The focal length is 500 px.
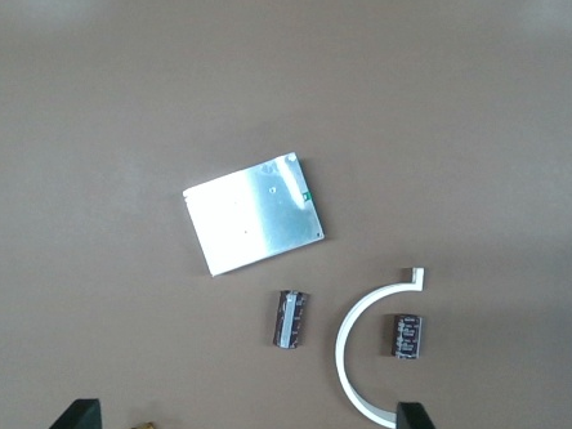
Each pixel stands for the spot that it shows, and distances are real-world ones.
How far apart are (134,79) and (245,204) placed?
0.204m

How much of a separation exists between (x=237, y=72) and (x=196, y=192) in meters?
0.153

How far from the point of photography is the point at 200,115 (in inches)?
23.12

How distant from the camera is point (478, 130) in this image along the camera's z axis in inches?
22.78

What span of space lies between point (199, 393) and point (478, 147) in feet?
1.422

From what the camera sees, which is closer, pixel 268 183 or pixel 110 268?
pixel 268 183

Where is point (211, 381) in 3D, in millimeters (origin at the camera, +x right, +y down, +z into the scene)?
(-88, 198, 579)

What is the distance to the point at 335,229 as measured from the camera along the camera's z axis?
22.84 inches

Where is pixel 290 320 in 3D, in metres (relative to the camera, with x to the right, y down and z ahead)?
(0.005, 0.118, 0.550)

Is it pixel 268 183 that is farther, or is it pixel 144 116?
pixel 144 116

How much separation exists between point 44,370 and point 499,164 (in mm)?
588

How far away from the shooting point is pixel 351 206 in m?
0.580

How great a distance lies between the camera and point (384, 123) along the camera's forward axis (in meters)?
0.582

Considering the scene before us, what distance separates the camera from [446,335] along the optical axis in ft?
1.881

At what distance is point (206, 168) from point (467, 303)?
0.340 meters

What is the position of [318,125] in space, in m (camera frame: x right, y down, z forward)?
(0.038, -0.102, 0.583)

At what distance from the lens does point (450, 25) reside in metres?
0.583

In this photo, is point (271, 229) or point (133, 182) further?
point (133, 182)

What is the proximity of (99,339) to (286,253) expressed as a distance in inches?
9.66

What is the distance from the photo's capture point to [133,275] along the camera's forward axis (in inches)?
23.00

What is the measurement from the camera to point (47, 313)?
586 mm
